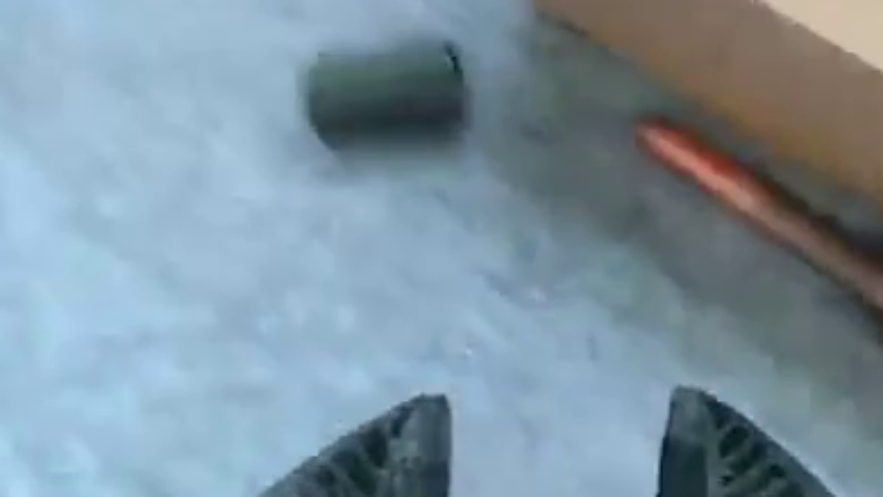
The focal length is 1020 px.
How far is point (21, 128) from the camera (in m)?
0.264
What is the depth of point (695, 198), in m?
0.231
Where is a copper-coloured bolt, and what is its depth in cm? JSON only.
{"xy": [800, 237], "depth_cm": 21.4}
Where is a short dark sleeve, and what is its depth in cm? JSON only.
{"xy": [387, 91], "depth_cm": 23.4}
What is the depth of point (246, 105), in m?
0.256
